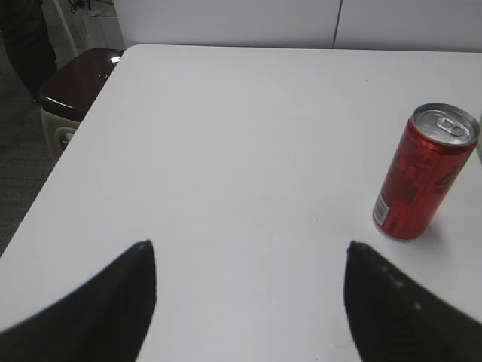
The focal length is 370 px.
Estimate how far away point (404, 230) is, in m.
0.384
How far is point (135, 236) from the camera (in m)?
0.403
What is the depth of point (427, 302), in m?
0.082
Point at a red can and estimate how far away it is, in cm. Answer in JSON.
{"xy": [422, 173], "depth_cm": 33.0}
